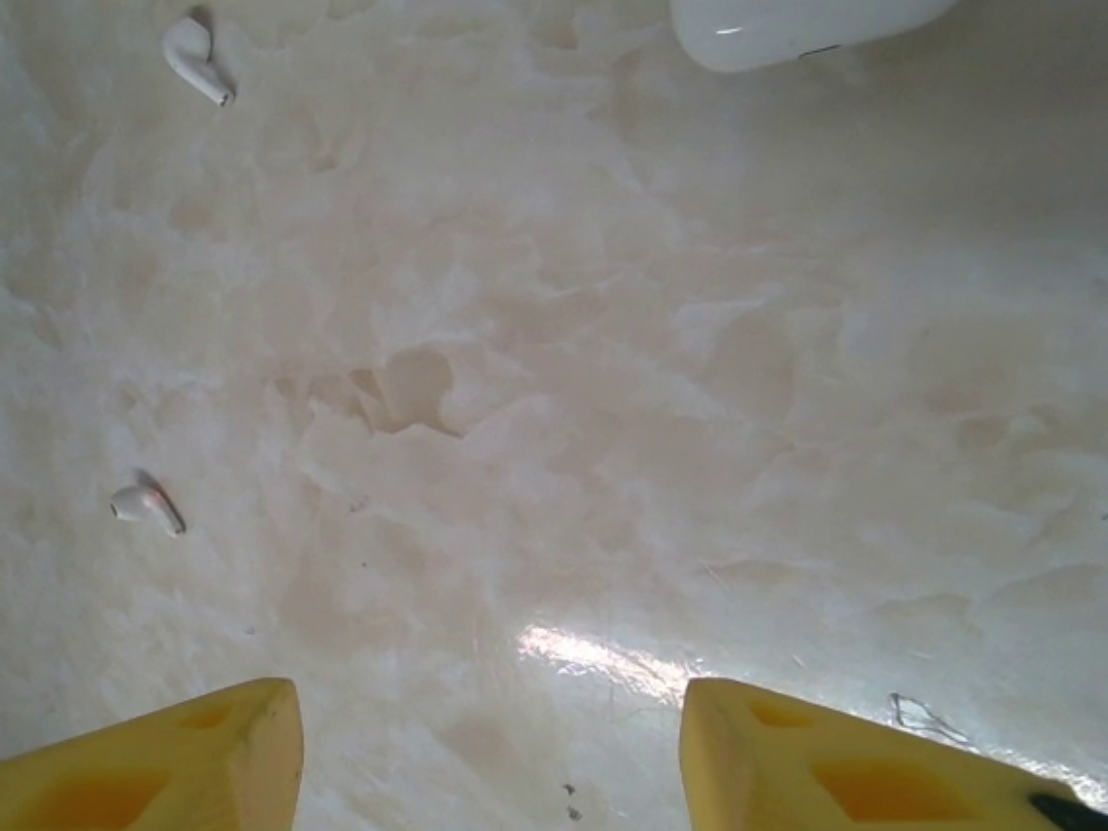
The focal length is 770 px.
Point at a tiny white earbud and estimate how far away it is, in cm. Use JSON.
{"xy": [185, 43], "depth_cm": 26.1}
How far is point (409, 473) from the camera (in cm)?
24.5
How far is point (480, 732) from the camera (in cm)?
24.6
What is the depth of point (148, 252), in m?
0.298
